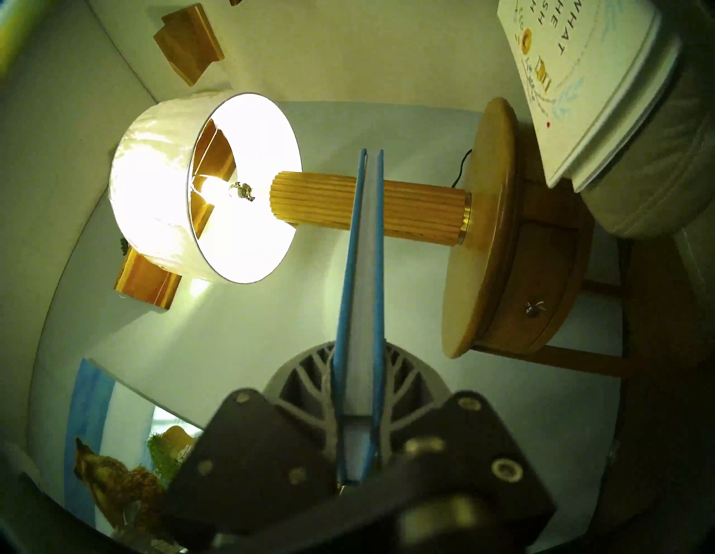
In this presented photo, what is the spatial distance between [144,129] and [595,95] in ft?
2.258

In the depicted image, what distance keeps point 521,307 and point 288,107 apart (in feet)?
4.772

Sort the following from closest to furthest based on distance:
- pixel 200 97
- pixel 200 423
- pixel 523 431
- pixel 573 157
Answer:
pixel 573 157 < pixel 200 97 < pixel 523 431 < pixel 200 423

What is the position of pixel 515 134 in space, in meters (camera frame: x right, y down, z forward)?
(0.208, -0.177, 0.320)

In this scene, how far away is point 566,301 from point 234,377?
2.981 feet

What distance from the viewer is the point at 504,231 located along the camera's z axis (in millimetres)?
311

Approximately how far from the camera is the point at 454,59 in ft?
3.095

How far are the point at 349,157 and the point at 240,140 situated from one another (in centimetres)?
49.5

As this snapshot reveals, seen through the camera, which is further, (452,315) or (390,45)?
(390,45)

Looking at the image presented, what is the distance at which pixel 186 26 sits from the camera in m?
0.906

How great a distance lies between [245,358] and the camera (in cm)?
87.3

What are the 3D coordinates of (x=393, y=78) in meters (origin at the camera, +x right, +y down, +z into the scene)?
(0.173, -0.842, 1.103)

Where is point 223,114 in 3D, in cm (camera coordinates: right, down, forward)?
(-33.6, -40.8, 64.9)

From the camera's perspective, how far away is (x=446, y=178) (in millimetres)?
1024

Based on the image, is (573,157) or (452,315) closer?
(573,157)

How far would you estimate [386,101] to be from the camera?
4.028 ft

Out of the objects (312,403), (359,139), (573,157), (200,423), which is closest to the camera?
(312,403)

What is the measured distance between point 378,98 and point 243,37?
68.1 cm

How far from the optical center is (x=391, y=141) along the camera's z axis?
1.137 meters

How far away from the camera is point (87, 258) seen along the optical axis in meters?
1.187

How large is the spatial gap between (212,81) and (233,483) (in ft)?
5.941

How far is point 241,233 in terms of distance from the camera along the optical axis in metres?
0.882

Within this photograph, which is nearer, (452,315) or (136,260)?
(452,315)
